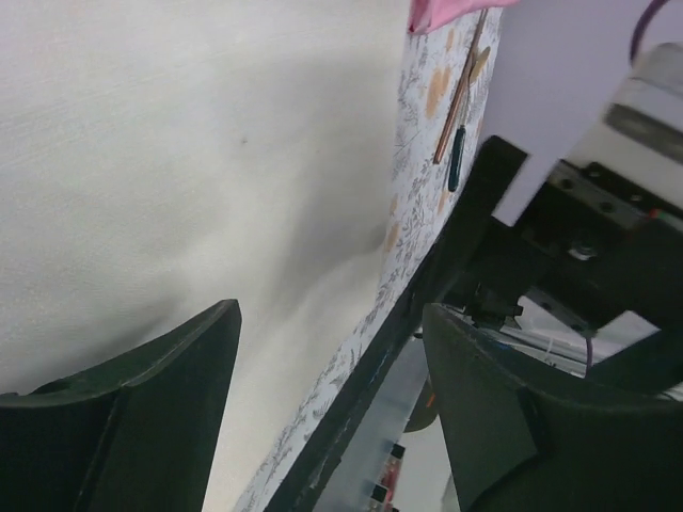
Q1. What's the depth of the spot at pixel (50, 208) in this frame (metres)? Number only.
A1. 0.105

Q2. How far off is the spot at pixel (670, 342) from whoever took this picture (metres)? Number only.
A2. 0.176

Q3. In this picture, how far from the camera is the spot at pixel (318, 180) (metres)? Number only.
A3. 0.234

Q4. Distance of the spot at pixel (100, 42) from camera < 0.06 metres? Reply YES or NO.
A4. NO

